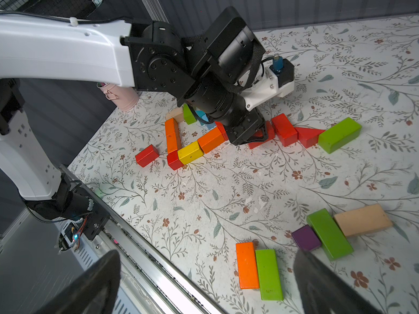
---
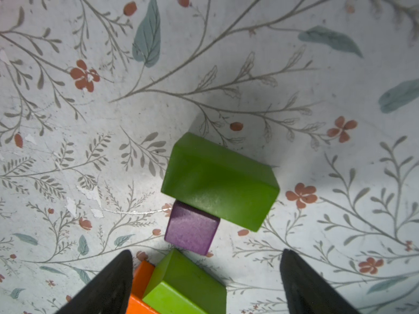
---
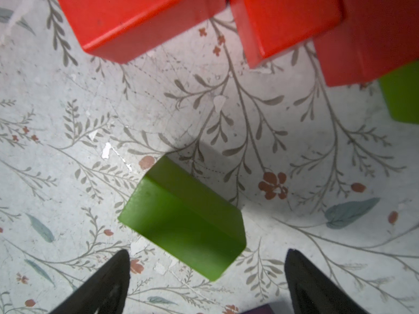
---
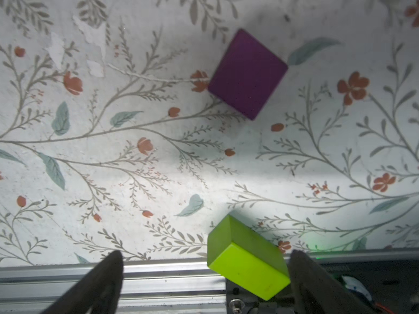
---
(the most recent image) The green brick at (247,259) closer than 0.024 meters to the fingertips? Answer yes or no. No.
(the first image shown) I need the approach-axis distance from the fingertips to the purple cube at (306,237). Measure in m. Around 0.131 meters forward.
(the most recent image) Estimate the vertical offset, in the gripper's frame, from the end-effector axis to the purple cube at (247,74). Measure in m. Go 0.083 meters up.
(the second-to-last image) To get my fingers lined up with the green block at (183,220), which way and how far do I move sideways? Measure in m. Best guess: 0.014 meters to the left.
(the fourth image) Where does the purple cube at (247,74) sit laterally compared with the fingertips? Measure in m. About 0.017 meters to the right.
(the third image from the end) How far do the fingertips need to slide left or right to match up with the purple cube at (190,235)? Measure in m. Around 0.013 meters to the left.
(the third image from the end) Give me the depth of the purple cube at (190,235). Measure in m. Depth: 0.112 meters.
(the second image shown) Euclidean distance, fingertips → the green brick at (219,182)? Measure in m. It measures 0.039 meters.
